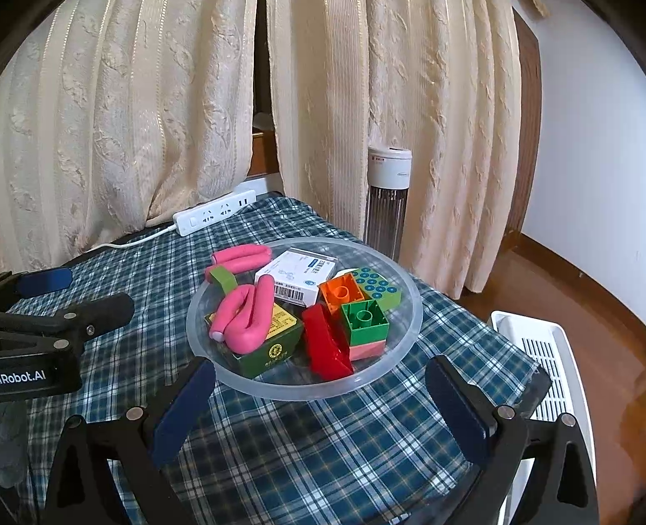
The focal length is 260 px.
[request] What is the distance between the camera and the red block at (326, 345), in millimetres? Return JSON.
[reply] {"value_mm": 183}
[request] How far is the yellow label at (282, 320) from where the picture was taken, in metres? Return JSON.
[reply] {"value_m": 0.206}
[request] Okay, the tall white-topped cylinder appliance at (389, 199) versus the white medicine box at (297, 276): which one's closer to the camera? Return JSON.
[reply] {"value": "white medicine box"}
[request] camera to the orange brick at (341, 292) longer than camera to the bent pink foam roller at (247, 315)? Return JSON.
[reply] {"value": true}
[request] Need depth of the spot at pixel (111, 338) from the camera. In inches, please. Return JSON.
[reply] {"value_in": 8.8}
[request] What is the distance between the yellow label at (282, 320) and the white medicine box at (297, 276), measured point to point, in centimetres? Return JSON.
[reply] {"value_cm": 5.5}
